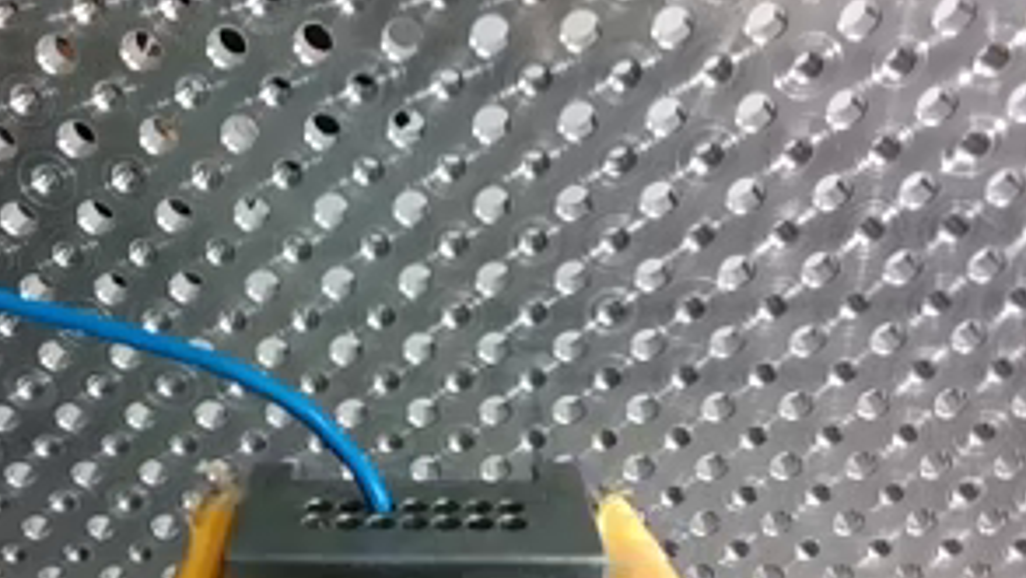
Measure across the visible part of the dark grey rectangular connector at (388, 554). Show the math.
Real size: about 4.3 cm
Endpoints: (225, 557), (600, 552)
Size in the image = sqrt((600 - 225)^2 + (557 - 552)^2) = 375 px
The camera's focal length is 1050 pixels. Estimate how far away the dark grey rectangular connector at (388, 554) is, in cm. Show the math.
Distance = focal length * real size / size in the image = 1050 * 4.3 / 375 = 12.0 cm
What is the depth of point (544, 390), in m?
0.287
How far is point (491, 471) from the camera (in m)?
0.304
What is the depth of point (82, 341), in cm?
28.7
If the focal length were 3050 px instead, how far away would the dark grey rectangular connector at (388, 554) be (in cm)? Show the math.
Distance = focal length * real size / size in the image = 3050 * 4.3 / 375 = 35.0 cm
